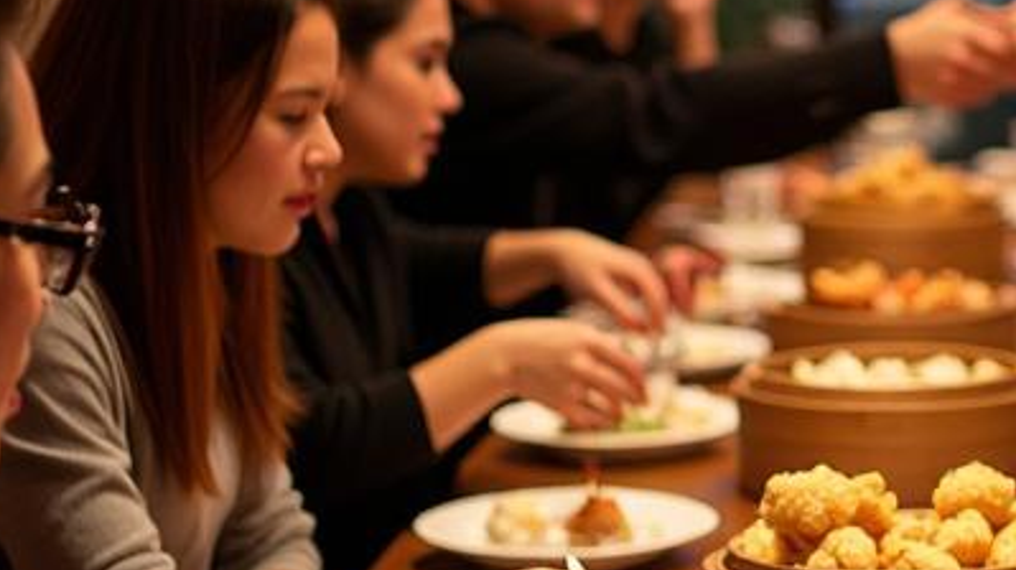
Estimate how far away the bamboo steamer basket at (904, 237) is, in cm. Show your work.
Endpoints: (800, 228), (1009, 239)
Actual size ~ 30.4 cm
Size in pixels = sqrt((1009 - 800)**2 + (239 - 228)**2) = 209 px
Focal length ~ 2960 px
Depth = focal length * actual size / size in pixels = 2960 * 30.4 / 209 = 430.5 cm
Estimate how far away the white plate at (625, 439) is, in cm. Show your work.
Endpoints: (493, 434), (738, 408)
Actual size ~ 27.9 cm
Size in pixels = sqrt((738 - 493)**2 + (434 - 408)**2) = 246 px
Depth = focal length * actual size / size in pixels = 2960 * 27.9 / 246 = 335.7 cm
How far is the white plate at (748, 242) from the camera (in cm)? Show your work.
Endpoints: (698, 240), (801, 240)
Actual size ~ 18.6 cm
Size in pixels = 801 - 698 = 103 px
Depth = focal length * actual size / size in pixels = 2960 * 18.6 / 103 = 534.5 cm
